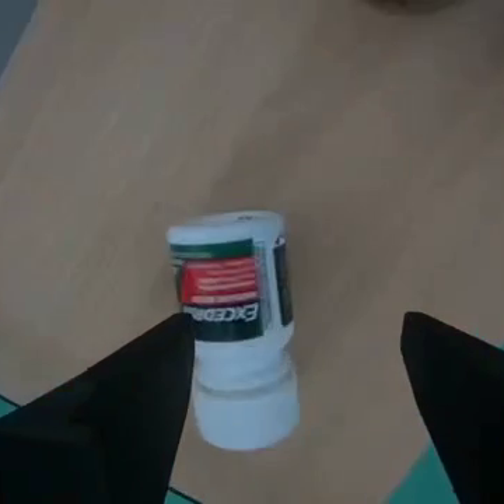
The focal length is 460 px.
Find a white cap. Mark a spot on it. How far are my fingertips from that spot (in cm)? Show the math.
Where the fingertips would meet: pixel (300, 335), depth ≈ 11.0 cm
White cap: pixel (247, 419), depth ≈ 13.1 cm
Ahead = object depth - fingertip depth = 13.1 - 11.0 = 2.1 cm
Right of the fingertips ≈ -1.3 cm
Down from the fingertips ≈ 2.8 cm
Distance = √(ahead² + right² + down²) = √(2.1² + (-1.3)² + 2.8²) = 3.7 cm
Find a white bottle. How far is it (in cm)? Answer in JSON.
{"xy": [228, 245], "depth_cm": 12.0}
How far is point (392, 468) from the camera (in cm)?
17.1
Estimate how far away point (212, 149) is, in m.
0.15
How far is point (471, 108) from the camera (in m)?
0.14
